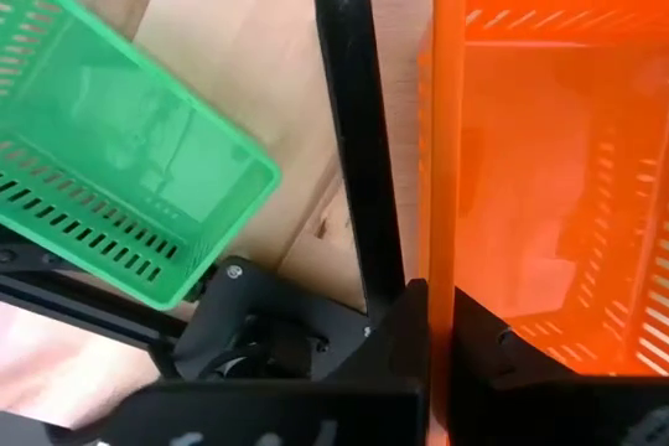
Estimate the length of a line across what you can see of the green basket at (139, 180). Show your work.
Physical size ~ 10.9 cm
Edge pixels: (27, 236), (159, 68)
Size in the image = sqrt((159 - 27)**2 + (236 - 68)**2) = 214 px
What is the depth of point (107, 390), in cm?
30.7
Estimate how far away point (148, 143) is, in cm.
24.8
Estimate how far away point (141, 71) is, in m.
0.23
